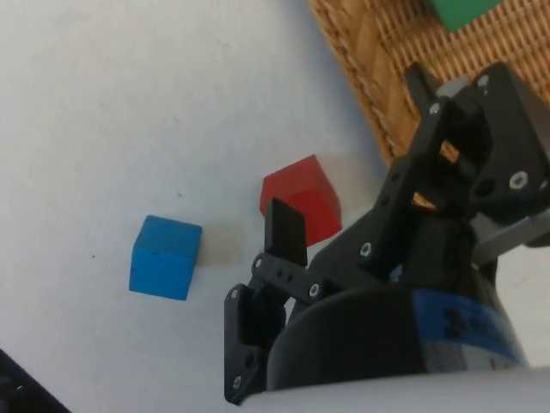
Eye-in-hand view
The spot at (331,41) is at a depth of 0.307 m.
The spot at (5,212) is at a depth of 0.474 m.
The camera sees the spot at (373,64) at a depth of 0.341 m.
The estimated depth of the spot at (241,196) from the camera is 0.450 m.
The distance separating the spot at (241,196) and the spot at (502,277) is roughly 0.253 m.
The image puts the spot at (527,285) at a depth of 0.491 m.
